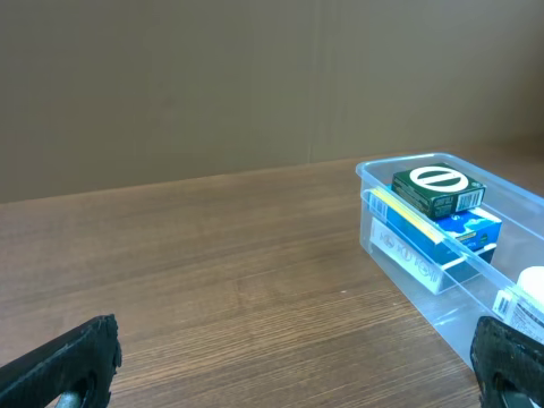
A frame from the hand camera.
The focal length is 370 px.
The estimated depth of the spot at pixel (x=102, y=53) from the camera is 50.2 cm.
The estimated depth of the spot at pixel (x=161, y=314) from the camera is 34.8 cm.
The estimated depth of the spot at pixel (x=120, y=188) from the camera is 59.0 cm.
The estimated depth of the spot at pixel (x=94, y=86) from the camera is 51.8 cm.
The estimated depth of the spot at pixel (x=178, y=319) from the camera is 34.3 cm.
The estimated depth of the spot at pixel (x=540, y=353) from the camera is 6.8 cm.
